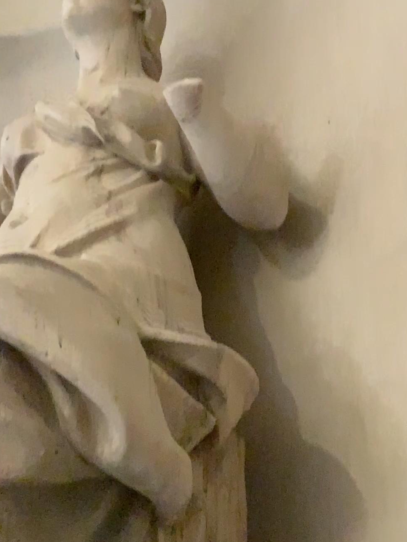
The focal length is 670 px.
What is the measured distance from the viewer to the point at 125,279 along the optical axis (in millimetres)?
1536

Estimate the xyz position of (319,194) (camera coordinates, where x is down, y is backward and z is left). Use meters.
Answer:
(-0.24, -2.16, -0.37)

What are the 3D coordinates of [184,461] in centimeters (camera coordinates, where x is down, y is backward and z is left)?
(37, -127, 4)

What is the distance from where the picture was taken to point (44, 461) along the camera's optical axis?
108cm

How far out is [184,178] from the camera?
7.10 ft

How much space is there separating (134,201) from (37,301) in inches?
28.4

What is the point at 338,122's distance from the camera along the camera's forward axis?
2.18 meters

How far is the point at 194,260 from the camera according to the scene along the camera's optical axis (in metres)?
2.49

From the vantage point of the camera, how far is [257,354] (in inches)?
83.3

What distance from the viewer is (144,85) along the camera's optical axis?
217 cm

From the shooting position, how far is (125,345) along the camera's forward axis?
1314mm

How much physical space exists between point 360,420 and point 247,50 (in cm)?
167

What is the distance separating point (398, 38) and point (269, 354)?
101 centimetres

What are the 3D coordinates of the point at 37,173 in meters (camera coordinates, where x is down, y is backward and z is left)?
(-0.29, -1.98, 0.49)

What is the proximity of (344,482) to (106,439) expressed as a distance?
2.73ft

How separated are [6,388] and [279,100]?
68.1 inches

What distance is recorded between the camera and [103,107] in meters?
2.07

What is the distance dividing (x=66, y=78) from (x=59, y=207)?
1935 millimetres
